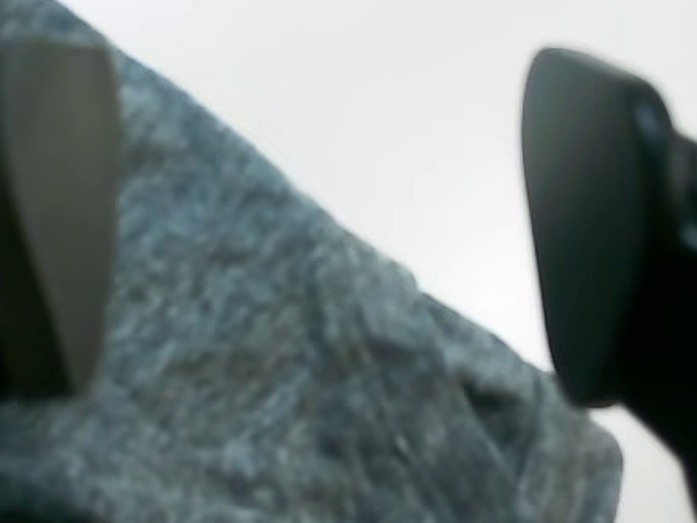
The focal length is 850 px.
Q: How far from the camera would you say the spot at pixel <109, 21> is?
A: Approx. 20.6 centimeters
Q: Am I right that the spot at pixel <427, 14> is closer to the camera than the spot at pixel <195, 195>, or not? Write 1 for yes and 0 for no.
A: 0
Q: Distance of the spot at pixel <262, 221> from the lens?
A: Approx. 19.5 centimeters
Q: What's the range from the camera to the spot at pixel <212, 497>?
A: Approx. 18.6 centimeters
